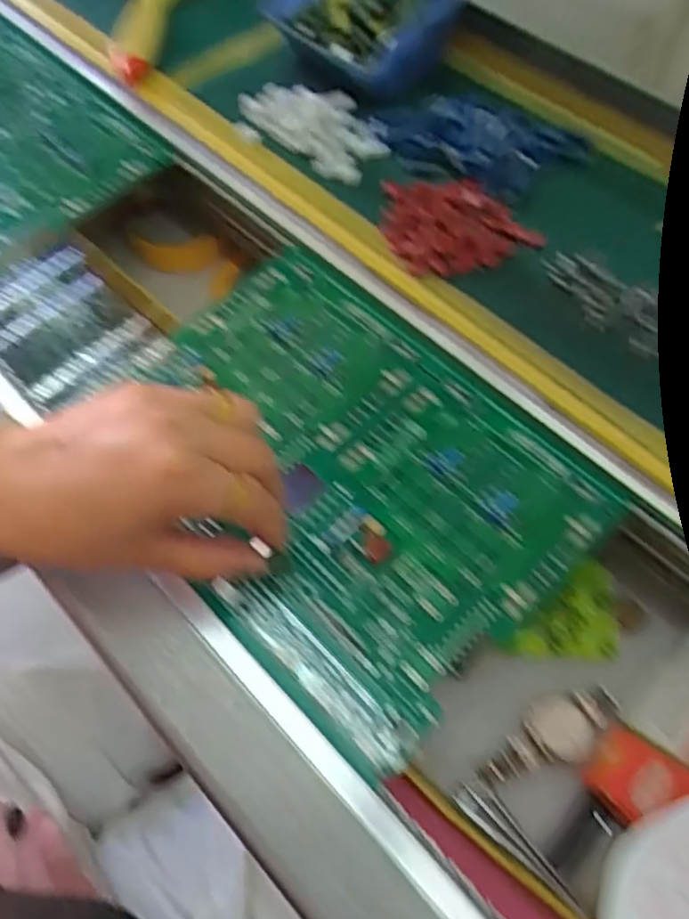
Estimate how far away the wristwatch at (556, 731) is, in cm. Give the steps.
Edge pixels: (477, 779), (616, 703)
Physical size ≈ 8.1 cm
Size in the image = sqrt((616 - 477)^2 + (779 - 703)^2) = 158 px
Focal length ≈ 680 px
Distance = focal length * physical size / size in the image = 680 * 8.1 / 158 = 34.9 cm
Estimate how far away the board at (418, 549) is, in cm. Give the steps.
Edge pixels: (177, 336), (510, 631)
Physical size ≈ 22.2 cm
Size in the image = sqrt((510 - 177)^2 + (631 - 336)^2) = 445 px
Distance = focal length * physical size / size in the image = 680 * 22.2 / 445 = 33.9 cm
